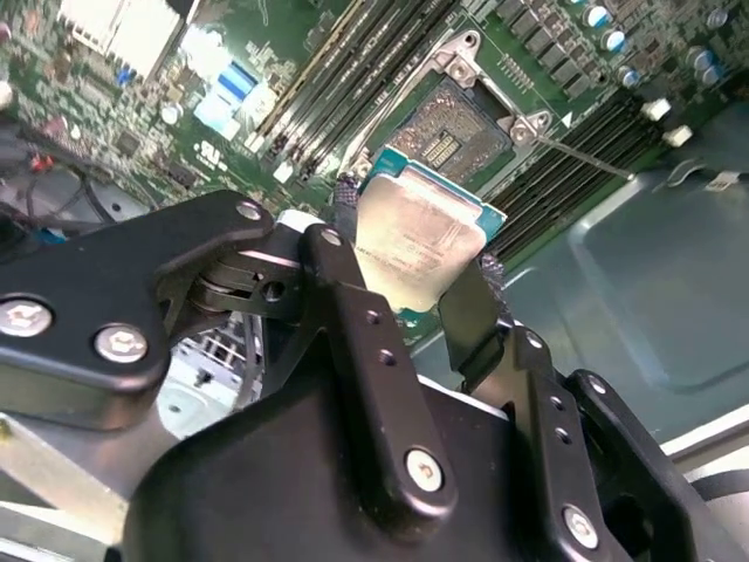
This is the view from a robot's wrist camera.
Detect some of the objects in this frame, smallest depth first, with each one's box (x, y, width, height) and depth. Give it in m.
1. blue-topped capacitor: [600, 29, 26, 24], 0.213 m
2. silver heatsink: [57, 0, 122, 78], 0.217 m
3. blue-topped capacitor: [687, 47, 27, 26], 0.219 m
4. blue-topped capacitor: [617, 66, 24, 23], 0.220 m
5. blue-topped capacitor: [696, 66, 27, 21], 0.222 m
6. green motherboard: [0, 0, 749, 256], 0.239 m
7. metal CPU socket: [385, 78, 128, 107], 0.244 m

